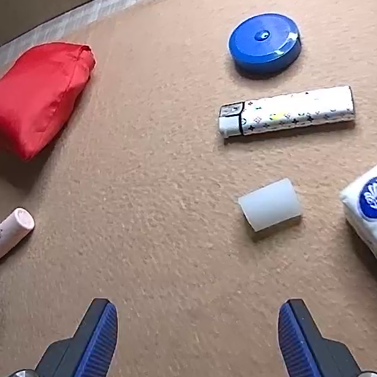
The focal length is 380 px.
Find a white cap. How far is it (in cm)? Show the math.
Position in the image: (269, 203)
Edge pixels: (245, 216), (296, 195)
Size in pixels = √((296 − 245)² + (216 − 195)²) = 55 px
Physical size ≈ 2.9 cm
Depth = focal length × physical size ÷ size in pixels = 380 × 2.9 ÷ 55 = 20.0 cm
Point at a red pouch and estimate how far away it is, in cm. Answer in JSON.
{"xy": [31, 96], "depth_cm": 27.8}
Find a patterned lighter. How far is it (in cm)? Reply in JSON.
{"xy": [286, 111], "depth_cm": 21.1}
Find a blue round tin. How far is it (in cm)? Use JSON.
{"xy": [263, 44], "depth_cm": 23.3}
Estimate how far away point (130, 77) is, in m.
0.294
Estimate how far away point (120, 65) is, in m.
0.306
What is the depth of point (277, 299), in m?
0.188
